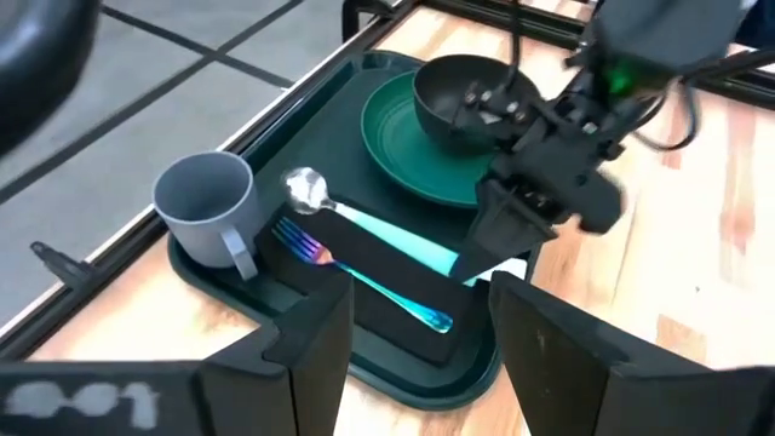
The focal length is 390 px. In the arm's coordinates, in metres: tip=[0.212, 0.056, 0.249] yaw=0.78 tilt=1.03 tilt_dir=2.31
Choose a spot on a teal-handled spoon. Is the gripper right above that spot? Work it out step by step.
Teal-handled spoon: at (362, 223)
Where the gripper would land: below the picture
Offset right in the picture ~ -0.025 m
Offset up in the picture ~ 0.225 m
Picture right, in the arm's axes = (cos(yaw), sin(yaw)) = (cos(0.78), sin(0.78)) = (0.711, 0.703)
Picture up, in the arm's axes = (-sin(yaw), cos(yaw)) = (-0.703, 0.711)
Move = offset right * picture right + offset up * picture up = -0.025 * (0.711, 0.703) + 0.225 * (-0.703, 0.711) = (-0.176, 0.142) m
New position = tip + move = (0.212, 0.056) + (-0.176, 0.142) = (0.036, 0.198) m
Length of the move = sqrt((-0.176)**2 + 0.142**2) = 0.226 m
Lined up (within 0.02 m)? 0.226 >= 0.02, so no
